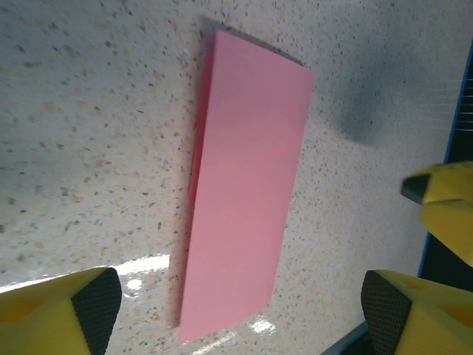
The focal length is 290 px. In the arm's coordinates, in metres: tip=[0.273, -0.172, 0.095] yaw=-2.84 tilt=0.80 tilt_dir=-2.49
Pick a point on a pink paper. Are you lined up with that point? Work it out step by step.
Pink paper: pixel (256, 92)
Where the gripper would land if it went straight down: (129, 215)
Error right in the picture ≈ 0.094 m
Error up in the picture ≈ 0.066 m
Picture right, in the arm's axes = (cos(yaw), sin(yaw)) = (cos(-2.84), sin(-2.84)) = (-0.955, -0.297)
Picture up, in the arm's axes = (-sin(yaw), cos(yaw)) = (0.297, -0.955)
Move = error right × picture right + error up × picture up = 0.094 × (-0.955, -0.297) + 0.066 × (0.297, -0.955) = (-0.070, -0.091) m
Target = tip + move = (0.273, -0.172) + (-0.070, -0.091) = (0.203, -0.263) m
Length of the move = √((-0.070)² + (-0.091)²) = 0.115 m
Lined up (within 0.02 m)? 0.115 ≥ 0.02, so no
